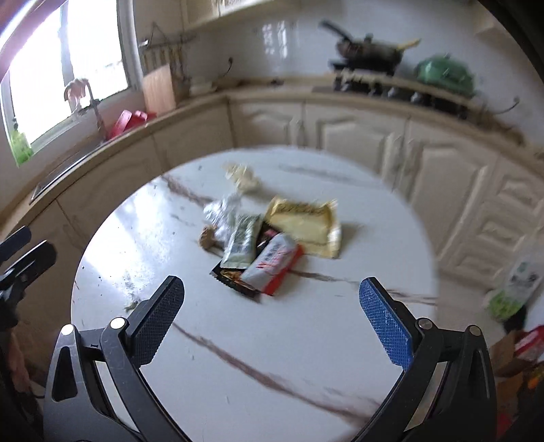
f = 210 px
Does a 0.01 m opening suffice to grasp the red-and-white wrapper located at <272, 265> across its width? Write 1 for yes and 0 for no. 0
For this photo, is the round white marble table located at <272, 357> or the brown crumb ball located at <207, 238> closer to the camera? round white marble table
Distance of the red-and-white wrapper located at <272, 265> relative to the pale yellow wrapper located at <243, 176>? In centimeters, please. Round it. 18
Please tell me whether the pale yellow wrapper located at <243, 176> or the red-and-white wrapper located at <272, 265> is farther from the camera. pale yellow wrapper
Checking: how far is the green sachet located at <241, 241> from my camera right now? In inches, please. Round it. 10
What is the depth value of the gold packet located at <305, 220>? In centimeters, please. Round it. 27
